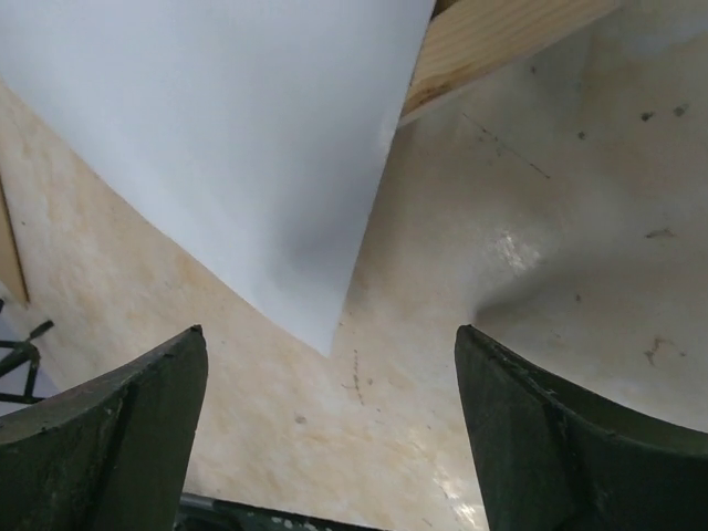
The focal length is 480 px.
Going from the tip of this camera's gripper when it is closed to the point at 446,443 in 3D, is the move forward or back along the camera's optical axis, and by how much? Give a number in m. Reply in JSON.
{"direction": "forward", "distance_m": 0.041}

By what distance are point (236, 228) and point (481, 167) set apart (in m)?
0.107

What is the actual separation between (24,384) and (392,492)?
511mm

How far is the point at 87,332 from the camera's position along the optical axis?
1.386ft

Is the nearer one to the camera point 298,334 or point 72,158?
point 298,334

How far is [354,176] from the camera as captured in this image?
5.74 inches

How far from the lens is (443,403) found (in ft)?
0.587

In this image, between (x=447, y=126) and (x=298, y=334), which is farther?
(x=298, y=334)

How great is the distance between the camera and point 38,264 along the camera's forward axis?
414 millimetres

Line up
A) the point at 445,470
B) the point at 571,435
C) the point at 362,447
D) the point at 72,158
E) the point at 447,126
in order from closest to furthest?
the point at 571,435 → the point at 447,126 → the point at 445,470 → the point at 362,447 → the point at 72,158

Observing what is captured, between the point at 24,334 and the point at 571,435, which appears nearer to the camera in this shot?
the point at 571,435

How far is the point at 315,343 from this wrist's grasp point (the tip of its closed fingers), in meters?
0.062

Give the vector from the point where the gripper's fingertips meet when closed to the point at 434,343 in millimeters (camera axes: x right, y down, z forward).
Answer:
(35, 6, 18)

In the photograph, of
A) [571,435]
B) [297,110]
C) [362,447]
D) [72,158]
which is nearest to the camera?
[571,435]

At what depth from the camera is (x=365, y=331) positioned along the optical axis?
0.608 feet

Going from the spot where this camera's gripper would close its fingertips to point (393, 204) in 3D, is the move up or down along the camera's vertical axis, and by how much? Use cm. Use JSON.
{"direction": "up", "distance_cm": 4.0}

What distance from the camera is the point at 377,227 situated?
0.155 metres

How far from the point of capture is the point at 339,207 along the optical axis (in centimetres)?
15.6

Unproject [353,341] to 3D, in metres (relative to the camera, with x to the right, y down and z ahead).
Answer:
(0.000, 0.031, 0.193)

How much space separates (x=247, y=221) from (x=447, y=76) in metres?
0.104

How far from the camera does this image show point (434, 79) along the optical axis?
11.1 centimetres

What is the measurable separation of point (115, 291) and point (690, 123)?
0.334m

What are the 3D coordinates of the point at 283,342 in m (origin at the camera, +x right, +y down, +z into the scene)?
(-0.033, 0.036, 0.226)

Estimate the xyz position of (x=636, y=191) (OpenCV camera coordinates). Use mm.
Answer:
(62, -16, 106)

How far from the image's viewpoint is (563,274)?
125mm

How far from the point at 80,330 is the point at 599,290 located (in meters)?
0.450

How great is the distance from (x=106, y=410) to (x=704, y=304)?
0.126 meters
